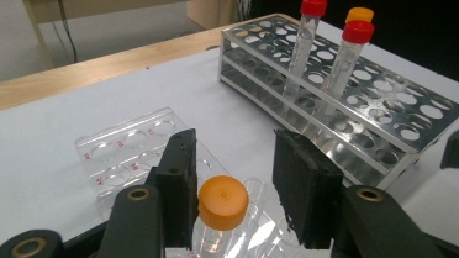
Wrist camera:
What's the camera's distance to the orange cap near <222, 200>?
approximately 0.107 metres
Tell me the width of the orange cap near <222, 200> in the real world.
approximately 0.020 metres
